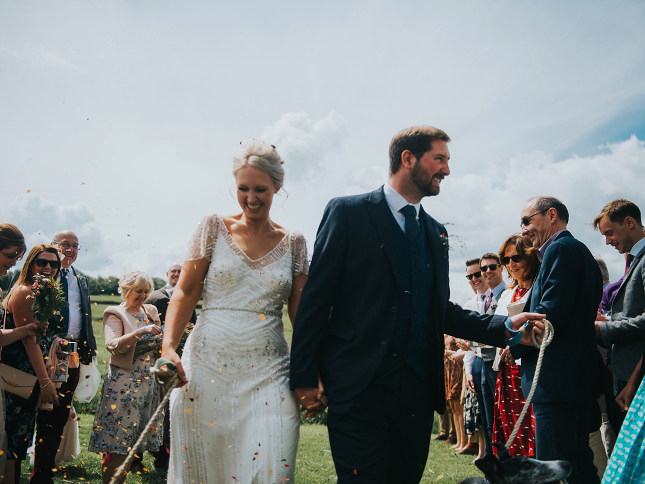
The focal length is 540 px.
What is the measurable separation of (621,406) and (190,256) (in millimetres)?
2835

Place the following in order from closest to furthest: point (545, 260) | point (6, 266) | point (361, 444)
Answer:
point (361, 444)
point (545, 260)
point (6, 266)

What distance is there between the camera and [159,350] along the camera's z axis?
19.4ft

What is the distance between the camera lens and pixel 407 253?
2951 millimetres

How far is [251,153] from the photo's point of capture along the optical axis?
326 cm

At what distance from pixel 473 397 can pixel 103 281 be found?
6233mm

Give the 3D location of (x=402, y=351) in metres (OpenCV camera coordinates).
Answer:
(0.42, 0.57, 2.80)

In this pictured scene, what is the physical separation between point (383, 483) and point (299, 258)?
1394 millimetres

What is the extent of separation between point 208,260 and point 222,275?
166 millimetres

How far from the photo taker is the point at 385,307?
2777 millimetres

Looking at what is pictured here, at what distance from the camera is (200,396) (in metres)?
3.04

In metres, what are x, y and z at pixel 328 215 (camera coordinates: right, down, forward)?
(0.04, -0.15, 2.98)

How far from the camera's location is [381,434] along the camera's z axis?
2.70 m

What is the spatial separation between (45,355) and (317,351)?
3836mm

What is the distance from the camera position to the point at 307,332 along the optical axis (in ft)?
9.08

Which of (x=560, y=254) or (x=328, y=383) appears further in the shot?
(x=560, y=254)

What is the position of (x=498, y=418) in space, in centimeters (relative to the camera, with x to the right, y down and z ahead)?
(162, 162, 490)

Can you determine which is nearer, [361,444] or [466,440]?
[361,444]

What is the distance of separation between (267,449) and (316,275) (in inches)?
38.6

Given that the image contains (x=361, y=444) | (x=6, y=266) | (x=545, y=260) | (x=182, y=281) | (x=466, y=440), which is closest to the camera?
(x=361, y=444)

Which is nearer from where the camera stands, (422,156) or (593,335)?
(422,156)

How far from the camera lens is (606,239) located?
4988 millimetres

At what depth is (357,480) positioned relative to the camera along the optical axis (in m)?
2.56
